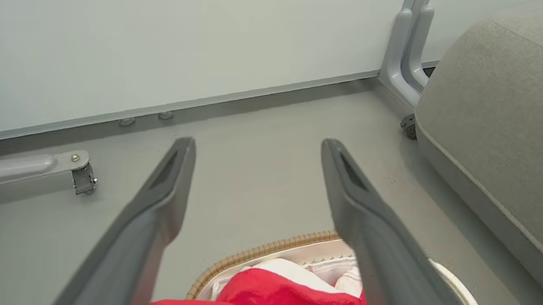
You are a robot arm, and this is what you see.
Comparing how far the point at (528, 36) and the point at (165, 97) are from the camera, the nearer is the point at (528, 36).
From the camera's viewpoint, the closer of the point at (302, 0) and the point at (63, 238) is the point at (63, 238).
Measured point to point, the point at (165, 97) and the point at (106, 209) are 25.8 centimetres apart.
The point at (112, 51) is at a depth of 55.7 centimetres.
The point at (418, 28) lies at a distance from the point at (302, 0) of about 32.4 centimetres.
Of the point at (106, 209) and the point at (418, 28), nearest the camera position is the point at (106, 209).
